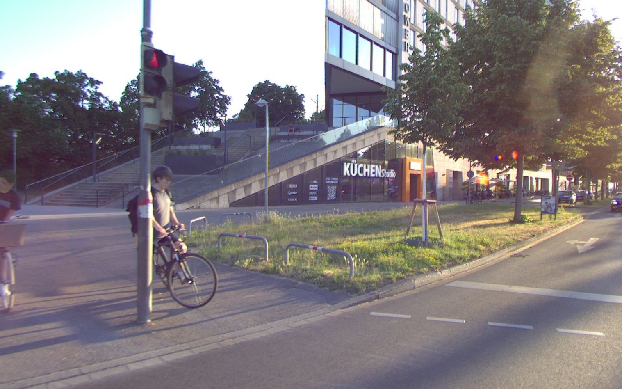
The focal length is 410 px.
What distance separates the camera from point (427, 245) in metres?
9.52

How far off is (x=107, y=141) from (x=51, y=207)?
89.2 ft

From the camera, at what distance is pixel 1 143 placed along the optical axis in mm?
34985

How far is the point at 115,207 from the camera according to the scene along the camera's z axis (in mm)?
21590

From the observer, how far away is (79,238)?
34.8 ft

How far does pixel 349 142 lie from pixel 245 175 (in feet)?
32.9

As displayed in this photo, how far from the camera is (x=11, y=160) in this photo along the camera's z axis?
132 ft

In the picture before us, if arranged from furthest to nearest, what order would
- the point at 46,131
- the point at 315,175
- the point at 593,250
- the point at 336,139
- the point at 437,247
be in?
the point at 46,131, the point at 336,139, the point at 315,175, the point at 593,250, the point at 437,247

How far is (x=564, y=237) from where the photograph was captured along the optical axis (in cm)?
1428

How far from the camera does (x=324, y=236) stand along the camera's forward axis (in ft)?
36.4

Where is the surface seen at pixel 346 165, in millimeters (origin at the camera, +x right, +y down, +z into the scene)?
(2711, -2063, 30811)

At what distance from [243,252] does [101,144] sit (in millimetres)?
43584

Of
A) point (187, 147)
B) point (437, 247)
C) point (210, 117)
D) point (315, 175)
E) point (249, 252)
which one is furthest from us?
point (210, 117)

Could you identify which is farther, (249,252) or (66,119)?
(66,119)

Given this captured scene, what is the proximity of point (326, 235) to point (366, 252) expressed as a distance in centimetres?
257

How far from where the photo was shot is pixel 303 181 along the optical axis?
90.7 ft

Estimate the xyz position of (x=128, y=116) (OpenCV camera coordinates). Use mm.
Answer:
(-22109, -9104, 49038)

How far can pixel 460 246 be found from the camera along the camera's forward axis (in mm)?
9725

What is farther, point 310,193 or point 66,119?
point 66,119

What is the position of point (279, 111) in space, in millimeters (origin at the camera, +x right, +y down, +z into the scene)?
(-5631, -14066, 71967)

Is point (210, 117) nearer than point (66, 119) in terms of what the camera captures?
No

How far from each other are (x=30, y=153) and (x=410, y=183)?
1482 inches

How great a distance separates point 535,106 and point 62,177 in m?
40.6
